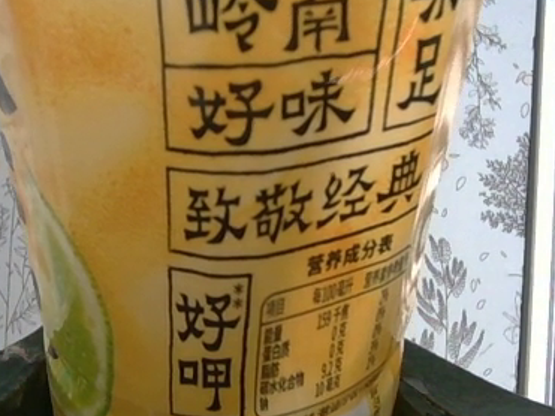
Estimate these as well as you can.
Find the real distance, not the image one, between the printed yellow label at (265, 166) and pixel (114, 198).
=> About 1.6 centimeters.
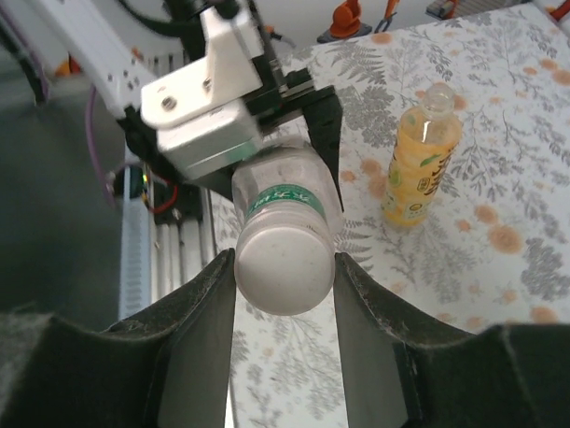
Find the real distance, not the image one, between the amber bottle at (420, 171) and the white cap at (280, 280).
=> About 29.6 centimeters.
